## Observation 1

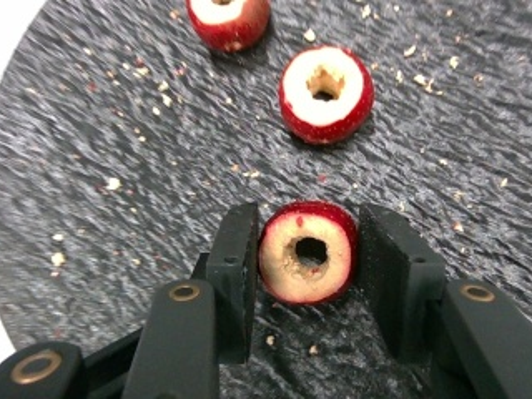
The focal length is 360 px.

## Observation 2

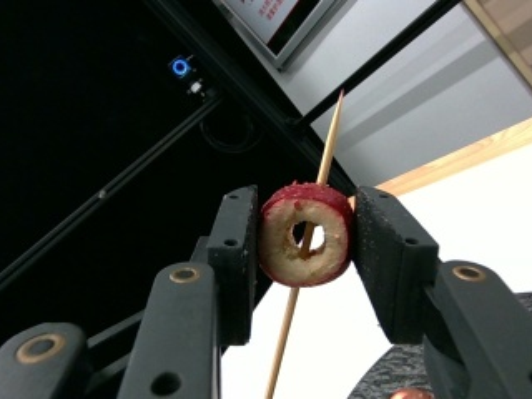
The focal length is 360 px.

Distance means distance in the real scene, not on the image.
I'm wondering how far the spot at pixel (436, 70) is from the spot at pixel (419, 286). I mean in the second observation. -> about 149 centimeters
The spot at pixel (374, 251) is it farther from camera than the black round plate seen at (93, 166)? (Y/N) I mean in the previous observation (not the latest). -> N
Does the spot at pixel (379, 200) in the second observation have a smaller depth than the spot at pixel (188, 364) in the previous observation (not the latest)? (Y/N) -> N
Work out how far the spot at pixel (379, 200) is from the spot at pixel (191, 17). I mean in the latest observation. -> about 157 centimeters
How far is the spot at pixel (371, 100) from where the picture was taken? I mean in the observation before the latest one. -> about 11 centimeters
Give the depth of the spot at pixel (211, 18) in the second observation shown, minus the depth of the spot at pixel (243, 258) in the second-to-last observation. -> 142 centimeters
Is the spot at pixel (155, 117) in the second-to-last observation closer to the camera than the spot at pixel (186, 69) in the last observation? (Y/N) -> Y
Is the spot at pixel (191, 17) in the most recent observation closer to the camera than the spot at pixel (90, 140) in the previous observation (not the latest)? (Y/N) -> N
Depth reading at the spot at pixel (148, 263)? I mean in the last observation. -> about 126 centimeters
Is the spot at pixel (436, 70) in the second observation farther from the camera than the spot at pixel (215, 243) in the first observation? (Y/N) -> Y
